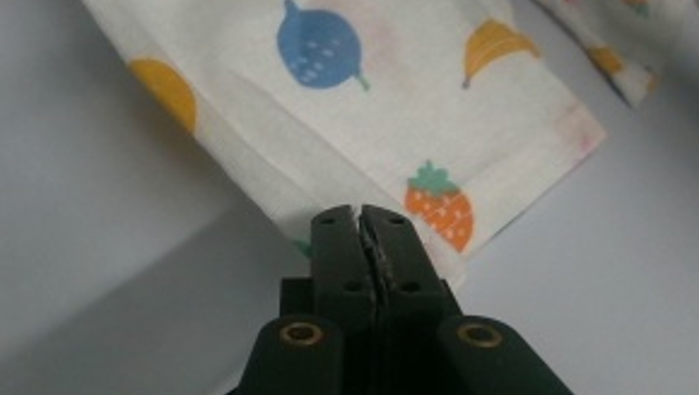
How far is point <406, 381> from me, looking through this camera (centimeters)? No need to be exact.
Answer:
8 cm
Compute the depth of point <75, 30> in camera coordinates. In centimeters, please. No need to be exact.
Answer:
12 cm
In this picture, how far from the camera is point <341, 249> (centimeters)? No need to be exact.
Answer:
9 cm
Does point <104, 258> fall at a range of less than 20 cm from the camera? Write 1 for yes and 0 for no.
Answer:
1
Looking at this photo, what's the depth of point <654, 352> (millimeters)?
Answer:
181 mm
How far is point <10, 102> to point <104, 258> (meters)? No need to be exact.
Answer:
0.04 m
